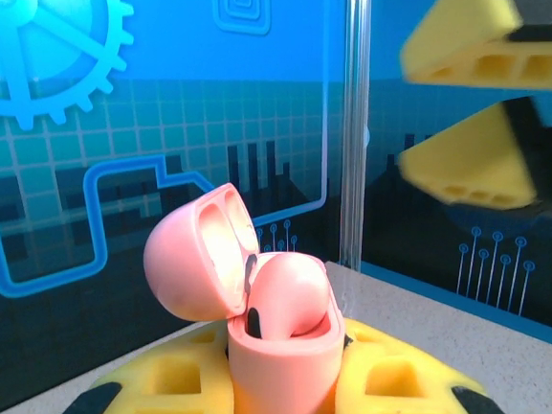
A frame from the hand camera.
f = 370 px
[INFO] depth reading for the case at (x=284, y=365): 2 inches.
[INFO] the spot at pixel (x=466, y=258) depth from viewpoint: 28 inches.
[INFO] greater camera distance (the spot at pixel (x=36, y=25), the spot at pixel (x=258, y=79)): The spot at pixel (x=258, y=79).
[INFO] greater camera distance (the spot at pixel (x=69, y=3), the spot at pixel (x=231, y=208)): The spot at pixel (x=69, y=3).
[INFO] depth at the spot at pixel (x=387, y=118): 30 inches.
